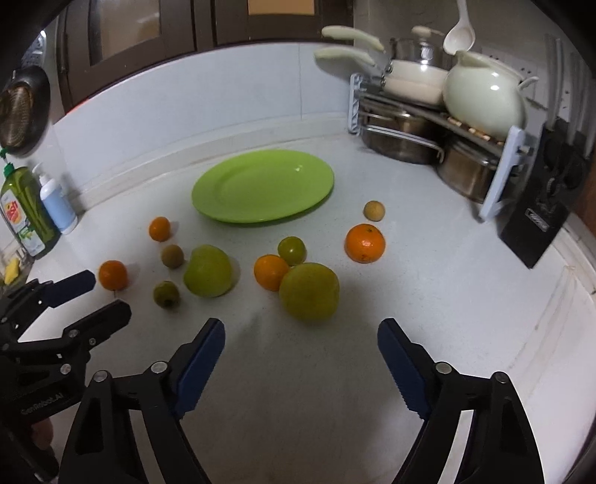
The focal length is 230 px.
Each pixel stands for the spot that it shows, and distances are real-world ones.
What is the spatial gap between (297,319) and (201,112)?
1.511 feet

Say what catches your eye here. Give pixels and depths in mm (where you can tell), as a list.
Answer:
- small green fruit (291, 250): 229 mm
- smaller orange (271, 272): 204 mm
- yellow-green round fruit (309, 286): 171 mm
- larger orange (365, 242): 222 mm
- knife block (540, 209)
- pot rack (440, 123): 282 mm

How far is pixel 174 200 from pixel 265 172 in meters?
0.170

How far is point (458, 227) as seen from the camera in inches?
11.15

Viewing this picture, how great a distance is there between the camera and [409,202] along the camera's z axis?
12.68 inches

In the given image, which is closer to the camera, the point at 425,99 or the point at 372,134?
the point at 425,99

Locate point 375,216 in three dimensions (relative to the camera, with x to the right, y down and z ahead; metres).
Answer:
(0.094, -0.050, 0.279)

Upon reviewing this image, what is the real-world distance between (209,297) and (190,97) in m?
0.420

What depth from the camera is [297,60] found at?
1.221ft

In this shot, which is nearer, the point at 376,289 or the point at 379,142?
the point at 376,289

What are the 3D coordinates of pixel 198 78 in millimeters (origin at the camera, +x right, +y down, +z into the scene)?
(-210, -363, 330)

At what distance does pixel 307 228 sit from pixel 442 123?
290mm

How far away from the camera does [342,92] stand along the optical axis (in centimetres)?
46.3

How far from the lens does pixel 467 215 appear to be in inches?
12.01

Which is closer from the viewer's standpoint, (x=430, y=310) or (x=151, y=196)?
(x=430, y=310)

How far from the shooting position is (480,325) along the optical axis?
0.585ft

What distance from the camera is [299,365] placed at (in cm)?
17.1

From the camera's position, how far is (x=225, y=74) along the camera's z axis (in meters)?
0.346
